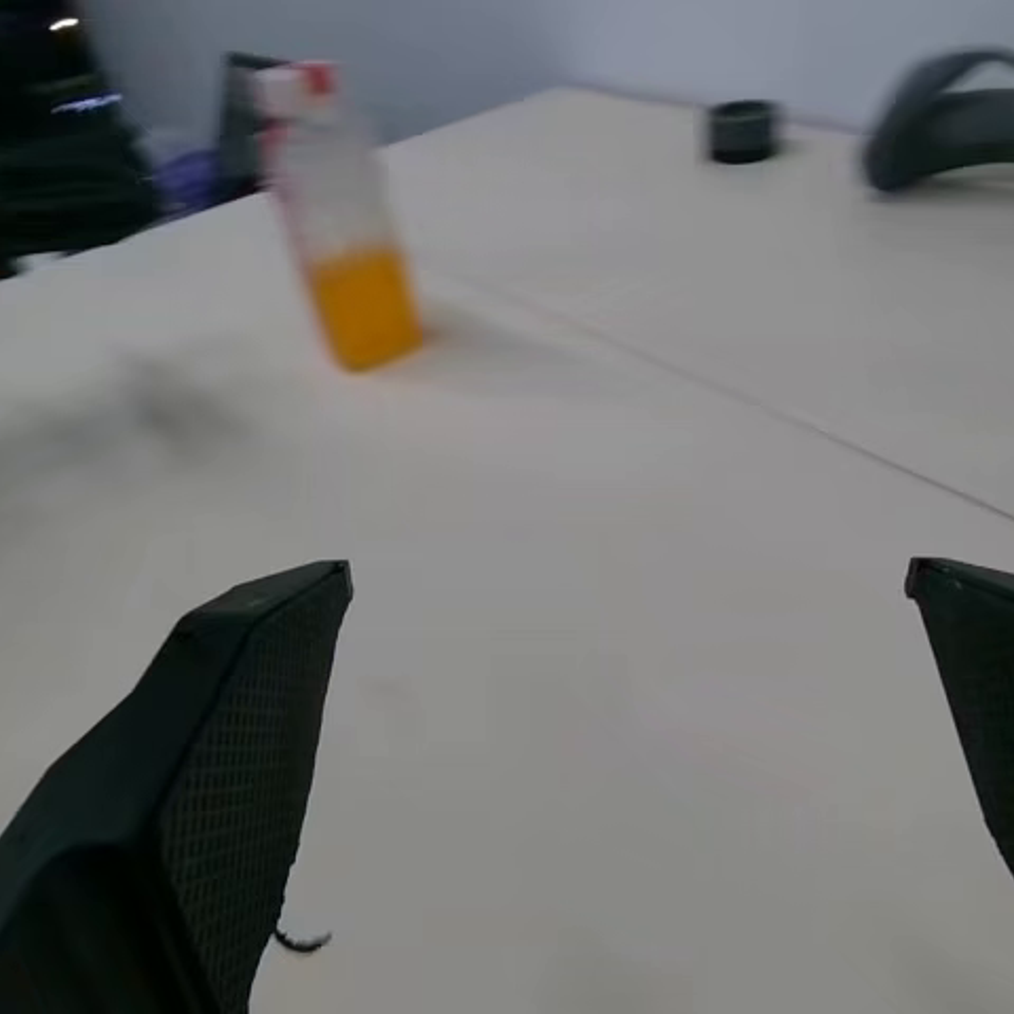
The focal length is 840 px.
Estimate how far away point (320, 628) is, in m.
0.091
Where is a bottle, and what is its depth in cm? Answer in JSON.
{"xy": [326, 178], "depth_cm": 42.6}
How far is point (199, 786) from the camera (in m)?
0.062
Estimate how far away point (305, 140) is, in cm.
40.9
